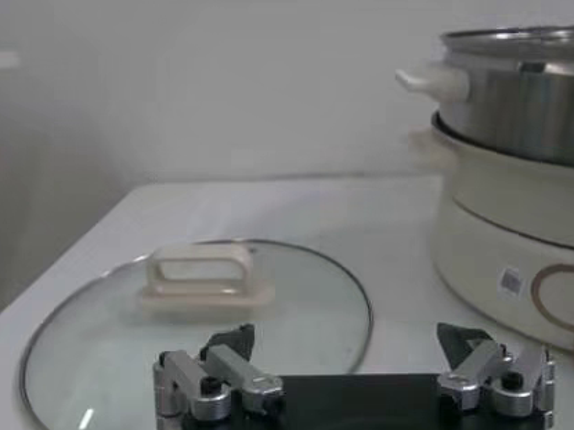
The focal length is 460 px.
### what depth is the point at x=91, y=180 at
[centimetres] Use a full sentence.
From the look of it, the point at x=91, y=180 is 75.3 centimeters from the camera.

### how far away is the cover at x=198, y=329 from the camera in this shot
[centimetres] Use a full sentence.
The estimated depth of the cover at x=198, y=329 from the camera is 39.0 centimeters.

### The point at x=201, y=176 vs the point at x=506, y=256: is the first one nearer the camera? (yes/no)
No

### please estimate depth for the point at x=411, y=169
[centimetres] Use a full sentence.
The point at x=411, y=169 lies at roughly 70.4 centimeters from the camera.

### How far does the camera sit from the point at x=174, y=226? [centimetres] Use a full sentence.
The z-distance from the camera to the point at x=174, y=226 is 58.9 centimeters.

